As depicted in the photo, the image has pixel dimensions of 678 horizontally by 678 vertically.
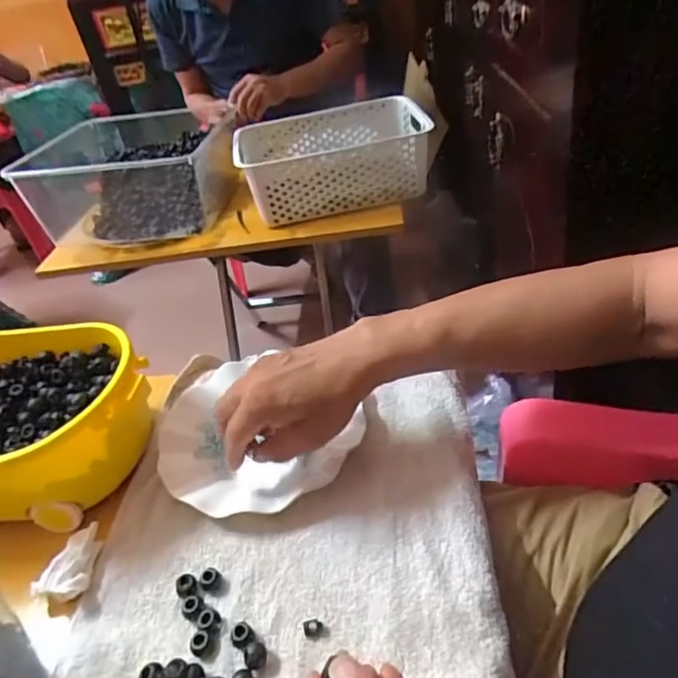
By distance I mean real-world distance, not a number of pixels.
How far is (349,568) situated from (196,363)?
0.954 ft

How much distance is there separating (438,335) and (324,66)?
113.5cm

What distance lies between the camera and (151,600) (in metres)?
0.41

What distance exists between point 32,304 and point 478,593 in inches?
66.89

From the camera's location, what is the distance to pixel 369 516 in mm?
433

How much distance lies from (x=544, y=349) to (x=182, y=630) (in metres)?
0.34

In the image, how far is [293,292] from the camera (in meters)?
1.45

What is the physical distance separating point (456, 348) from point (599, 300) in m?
0.12

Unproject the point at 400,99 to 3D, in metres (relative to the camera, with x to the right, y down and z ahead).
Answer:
(0.107, -0.420, 0.921)

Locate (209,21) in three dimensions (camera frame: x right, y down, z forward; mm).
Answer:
(-301, -737, 1222)

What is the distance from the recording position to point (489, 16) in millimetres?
905

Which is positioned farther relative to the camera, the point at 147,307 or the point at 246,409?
the point at 147,307

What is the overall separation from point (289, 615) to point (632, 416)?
1.081 ft

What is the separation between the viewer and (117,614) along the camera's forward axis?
413 mm

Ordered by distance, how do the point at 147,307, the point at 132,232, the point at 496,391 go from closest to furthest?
the point at 496,391, the point at 132,232, the point at 147,307

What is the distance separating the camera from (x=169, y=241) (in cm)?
86.2

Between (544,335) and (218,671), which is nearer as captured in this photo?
(218,671)

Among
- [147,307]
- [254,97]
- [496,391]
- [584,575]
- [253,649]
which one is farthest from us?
[147,307]

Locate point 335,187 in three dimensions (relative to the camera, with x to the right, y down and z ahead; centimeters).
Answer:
(-0.6, -23.9, 84.1)

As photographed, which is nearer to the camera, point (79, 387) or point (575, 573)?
point (575, 573)

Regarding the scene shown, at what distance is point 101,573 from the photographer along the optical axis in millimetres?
437

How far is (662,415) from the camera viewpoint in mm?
475

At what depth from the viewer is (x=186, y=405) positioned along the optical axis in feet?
1.76
